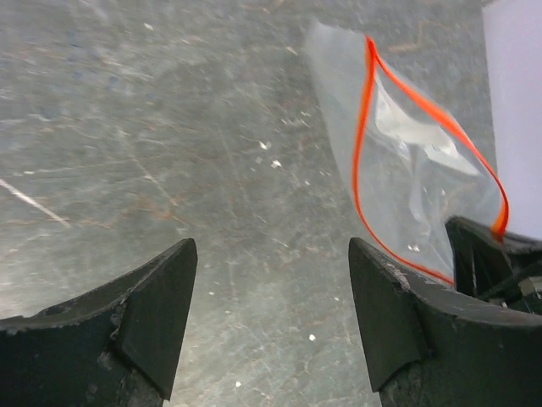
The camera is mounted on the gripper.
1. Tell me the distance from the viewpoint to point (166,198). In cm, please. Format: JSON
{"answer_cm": 30.7}
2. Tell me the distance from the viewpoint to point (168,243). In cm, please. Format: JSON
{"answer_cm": 30.5}
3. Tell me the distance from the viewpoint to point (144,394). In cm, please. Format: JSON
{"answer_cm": 9.0}
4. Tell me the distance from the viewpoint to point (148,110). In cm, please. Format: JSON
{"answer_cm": 30.5}
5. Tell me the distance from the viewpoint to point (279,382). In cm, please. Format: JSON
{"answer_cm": 35.3}
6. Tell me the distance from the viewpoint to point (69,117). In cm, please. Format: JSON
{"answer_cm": 27.2}
